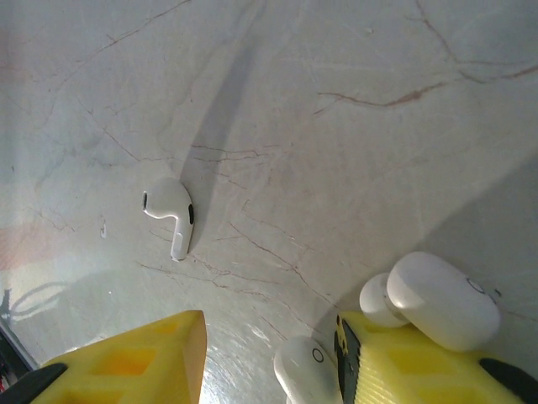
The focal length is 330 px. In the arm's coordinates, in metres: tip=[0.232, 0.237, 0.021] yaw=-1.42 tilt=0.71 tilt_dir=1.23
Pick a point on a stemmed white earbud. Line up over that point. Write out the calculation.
Stemmed white earbud: at (171, 215)
Going straight down, the gripper lands at: (294, 311)
Gap right in the image ≈ -0.049 m
Gap up in the image ≈ 0.027 m
Image right, in the arm's axes = (cos(yaw), sin(yaw)) = (cos(-1.42), sin(-1.42)) = (0.150, -0.989)
Image up, in the arm's axes = (-sin(yaw), cos(yaw)) = (0.989, 0.150)
Move = gap right * image right + gap up * image up = -0.049 * (0.150, -0.989) + 0.027 * (0.989, 0.150) = (0.019, 0.053) m
Goal = tip + move = (0.232, 0.237) + (0.019, 0.053) = (0.251, 0.290) m
Length of the move = sqrt(0.019^2 + 0.053^2) = 0.056 m
Lined up to begin with (within 0.02 m)? 0.056 >= 0.02, so no
